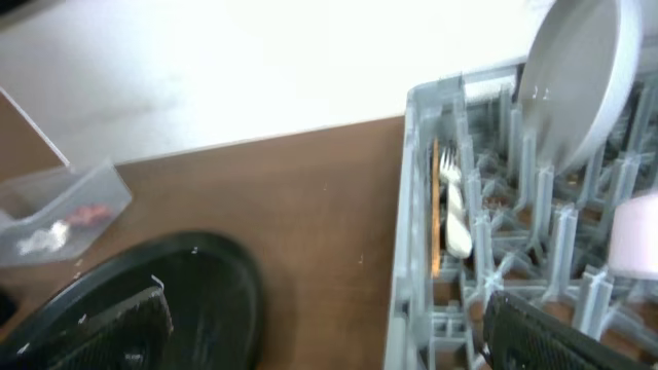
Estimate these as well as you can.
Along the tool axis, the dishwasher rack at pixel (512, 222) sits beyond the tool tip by 17.3 cm.
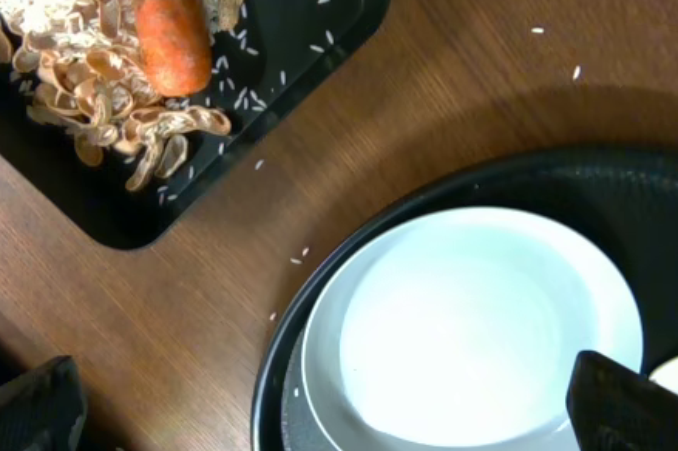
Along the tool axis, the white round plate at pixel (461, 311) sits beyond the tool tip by 16.1 cm.
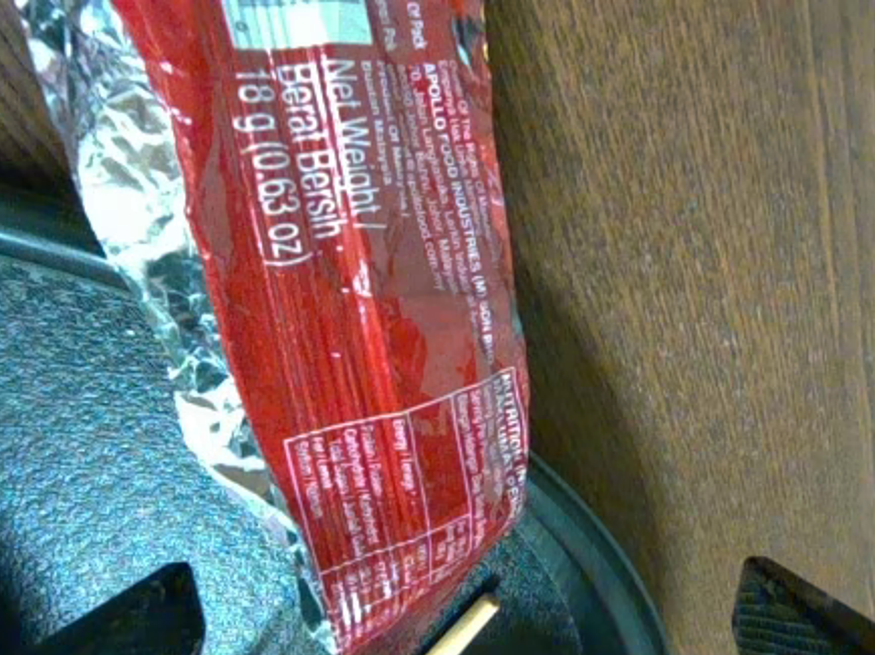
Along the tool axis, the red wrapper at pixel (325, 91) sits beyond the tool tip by 1.2 cm.
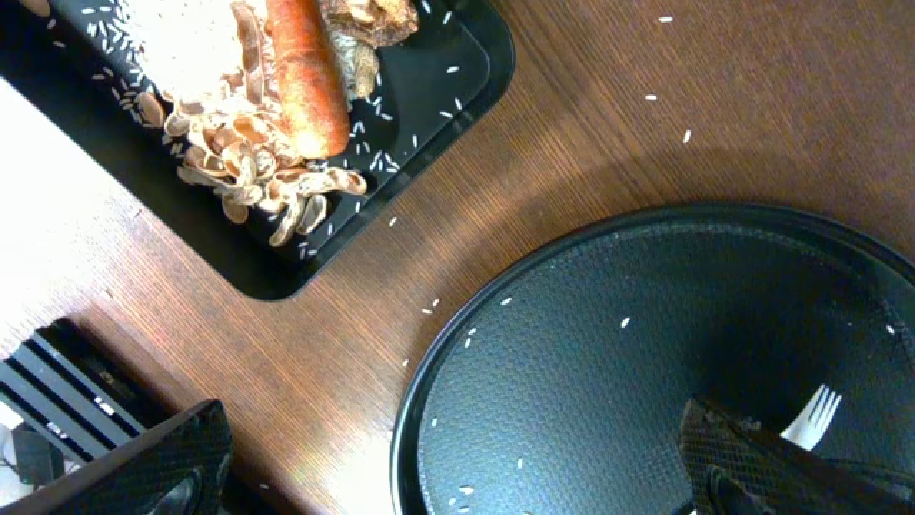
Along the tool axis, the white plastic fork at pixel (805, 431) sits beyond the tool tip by 14.6 cm.
